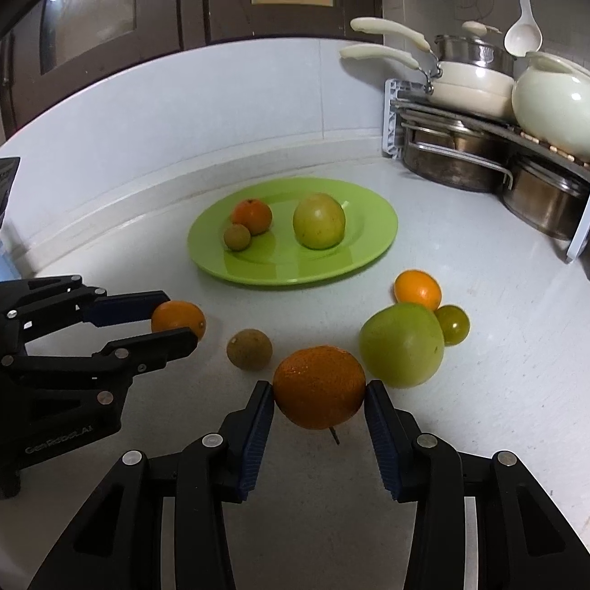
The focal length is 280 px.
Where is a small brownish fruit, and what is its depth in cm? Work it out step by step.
Pixel: (250, 347)
Edge pixels: (226, 349), (272, 349)
Span in pixels = 272 - 226 = 46 px
Physical span ≈ 2.9 cm
Distance = focal length * physical span / span in pixels = 280 * 2.9 / 46 = 17.7 cm
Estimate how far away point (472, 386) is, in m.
0.160
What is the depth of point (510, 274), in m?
0.239
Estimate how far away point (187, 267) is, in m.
0.261
